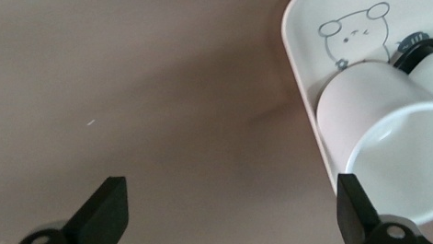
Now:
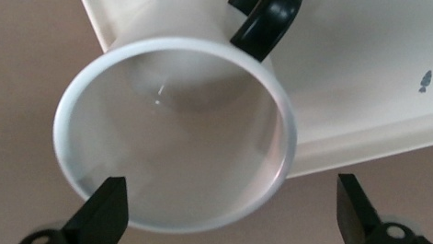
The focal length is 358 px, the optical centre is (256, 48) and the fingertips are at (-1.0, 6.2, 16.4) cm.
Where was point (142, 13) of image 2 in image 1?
[340, 83]
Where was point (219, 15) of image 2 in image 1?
[404, 78]
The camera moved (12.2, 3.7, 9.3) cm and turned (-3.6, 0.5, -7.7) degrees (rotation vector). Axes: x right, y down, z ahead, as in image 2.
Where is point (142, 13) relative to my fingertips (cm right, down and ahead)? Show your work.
In image 1: (340, 83)
Lens distortion: small
Corrected for the turn = (340, 83) rotated by (3.6, -0.5, 7.7) degrees = (332, 71)
Shift in x = 332 - 142 = 190 px
Pixels from centre = 332 - 256 = 76 px
Depth = (focal length * move right - pixels from centre * move ahead) / shift = (358 * 12.2 - 76 * 9.3) / 190 = (4367.6 - 706.8) / 190 = 3660.8 / 190 = 19.3 cm
Right of the camera = (x - centre x) * depth / focal length = (142 - 256) * 19.3 / 358 = -6.1 cm
Down from the camera = (y - centre y) * depth / focal length = (13 - 48) * 19.3 / 358 = -1.9 cm
Offset = (right, down, depth) - fingertips = (-6.1, -1.9, 19.3) - (-1.0, 6.2, 16.4) = (-5.1, -8.1, 2.9) cm
Between the fingers? no
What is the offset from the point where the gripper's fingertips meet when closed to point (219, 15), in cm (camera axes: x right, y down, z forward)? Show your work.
In image 1: (404, 78)
Lens distortion: small
Corrected for the turn = (404, 78) rotated by (3.6, -0.5, 7.7) degrees = (396, 75)
Shift in x = 396 - 219 = 177 px
Pixels from centre = 396 - 256 = 140 px
Depth = (focal length * move right - pixels from centre * move ahead) / shift = (358 * 12.2 - 140 * 9.3) / 177 = (4367.6 - 1302) / 177 = 3065.6 / 177 = 17.3 cm
Right of the camera = (x - centre x) * depth / focal length = (219 - 256) * 17.3 / 358 = -1.8 cm
Down from the camera = (y - centre y) * depth / focal length = (15 - 48) * 17.3 / 358 = -1.6 cm
Offset = (right, down, depth) - fingertips = (-1.8, -1.6, 17.3) - (-1.0, 6.2, 16.4) = (-0.8, -7.8, 0.9) cm
Between the fingers? no
